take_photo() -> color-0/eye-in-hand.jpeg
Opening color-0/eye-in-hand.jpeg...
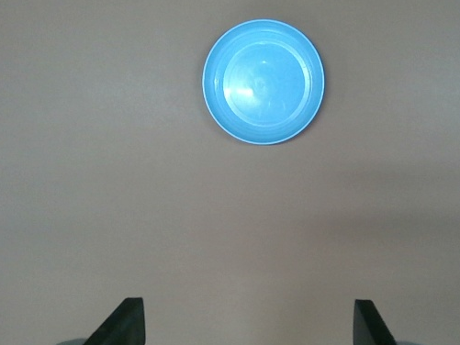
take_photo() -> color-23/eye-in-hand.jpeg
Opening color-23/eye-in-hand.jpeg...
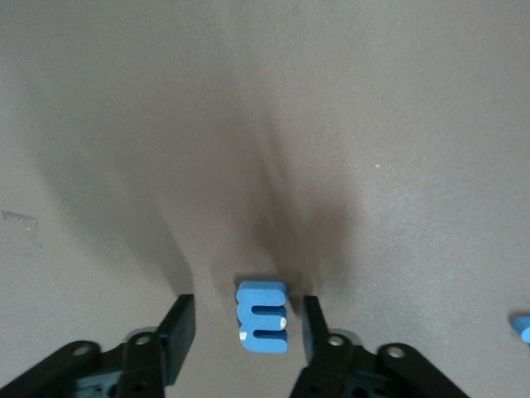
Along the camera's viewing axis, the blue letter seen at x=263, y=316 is 15.6 centimetres out.
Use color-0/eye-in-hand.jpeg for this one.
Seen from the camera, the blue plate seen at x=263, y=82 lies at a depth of 59.8 centimetres.
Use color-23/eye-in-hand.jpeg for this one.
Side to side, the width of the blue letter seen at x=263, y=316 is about 2.4 centimetres.
